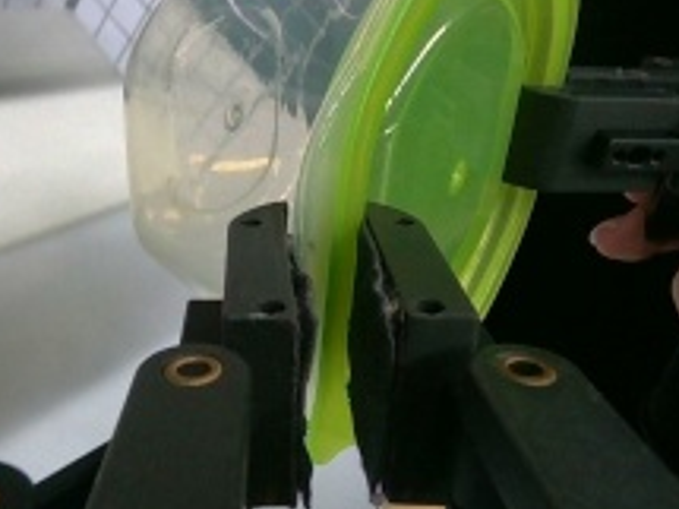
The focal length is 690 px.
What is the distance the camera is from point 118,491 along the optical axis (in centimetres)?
5.3

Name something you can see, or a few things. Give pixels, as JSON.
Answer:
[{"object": "container", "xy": [393, 99]}]

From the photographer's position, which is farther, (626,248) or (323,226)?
(626,248)

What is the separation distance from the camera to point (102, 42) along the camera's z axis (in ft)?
1.532

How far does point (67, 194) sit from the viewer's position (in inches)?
14.03

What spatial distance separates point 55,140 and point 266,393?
1.119 feet

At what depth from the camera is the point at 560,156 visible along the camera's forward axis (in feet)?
0.544

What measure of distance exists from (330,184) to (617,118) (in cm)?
9.7

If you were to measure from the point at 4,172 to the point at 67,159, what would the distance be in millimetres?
41

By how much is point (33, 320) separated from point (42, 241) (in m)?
0.050

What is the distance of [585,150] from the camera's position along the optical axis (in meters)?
0.168

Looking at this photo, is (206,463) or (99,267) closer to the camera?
(206,463)

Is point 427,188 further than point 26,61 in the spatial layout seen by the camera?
No

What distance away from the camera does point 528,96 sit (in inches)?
6.44

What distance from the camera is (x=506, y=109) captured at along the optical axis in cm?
16.5

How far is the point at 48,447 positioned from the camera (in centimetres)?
28.5

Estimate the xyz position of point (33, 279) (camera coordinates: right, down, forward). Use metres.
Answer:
(-0.153, 0.013, 0.327)

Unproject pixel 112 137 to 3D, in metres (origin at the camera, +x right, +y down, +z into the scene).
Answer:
(-0.140, -0.072, 0.406)
